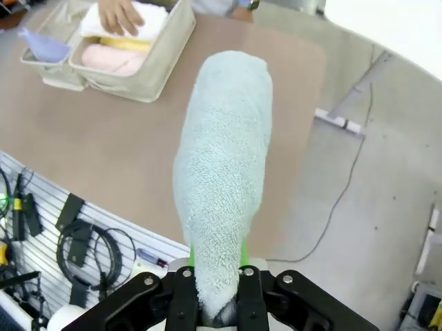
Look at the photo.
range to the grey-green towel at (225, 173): 0.124 m
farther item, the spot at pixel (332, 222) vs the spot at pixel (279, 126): the spot at pixel (332, 222)
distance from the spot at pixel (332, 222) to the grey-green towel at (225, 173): 1.469 m
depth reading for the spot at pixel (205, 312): 0.088 m
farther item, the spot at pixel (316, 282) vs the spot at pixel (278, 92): the spot at pixel (316, 282)
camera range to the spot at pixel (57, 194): 0.712 m
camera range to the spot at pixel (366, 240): 1.359 m
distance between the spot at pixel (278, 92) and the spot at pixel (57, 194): 0.750 m
